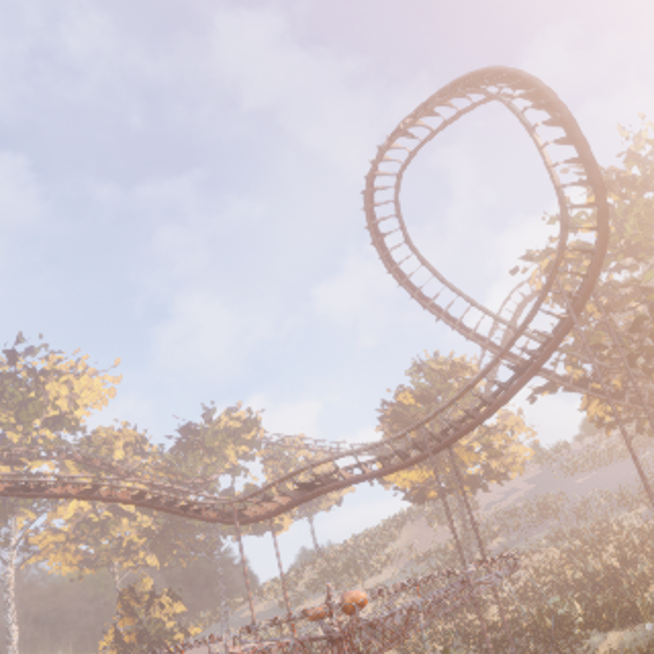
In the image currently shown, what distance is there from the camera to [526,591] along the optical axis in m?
37.8

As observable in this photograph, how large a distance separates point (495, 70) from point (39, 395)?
52996 millimetres

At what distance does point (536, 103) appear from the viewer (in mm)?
25748

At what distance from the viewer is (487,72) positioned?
86.9 ft

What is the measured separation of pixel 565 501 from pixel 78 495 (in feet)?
139

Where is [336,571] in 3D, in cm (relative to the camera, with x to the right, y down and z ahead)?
(107, 2445, 6634)

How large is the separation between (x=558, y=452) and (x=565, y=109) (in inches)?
2510

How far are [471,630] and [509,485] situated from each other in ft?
150

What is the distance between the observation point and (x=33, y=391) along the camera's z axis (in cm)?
6763

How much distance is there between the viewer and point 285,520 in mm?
65319

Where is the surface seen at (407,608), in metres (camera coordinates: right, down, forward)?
(2.02, 6.88, 16.19)

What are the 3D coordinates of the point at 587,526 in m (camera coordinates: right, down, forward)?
(19.43, 14.72, 48.27)

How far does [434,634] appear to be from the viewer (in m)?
35.9

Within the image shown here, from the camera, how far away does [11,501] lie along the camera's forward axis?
67970 millimetres

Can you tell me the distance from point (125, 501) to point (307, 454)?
42795mm

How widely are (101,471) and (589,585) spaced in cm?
4664

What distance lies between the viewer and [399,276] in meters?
34.5

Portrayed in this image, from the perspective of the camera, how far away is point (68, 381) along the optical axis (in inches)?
2780
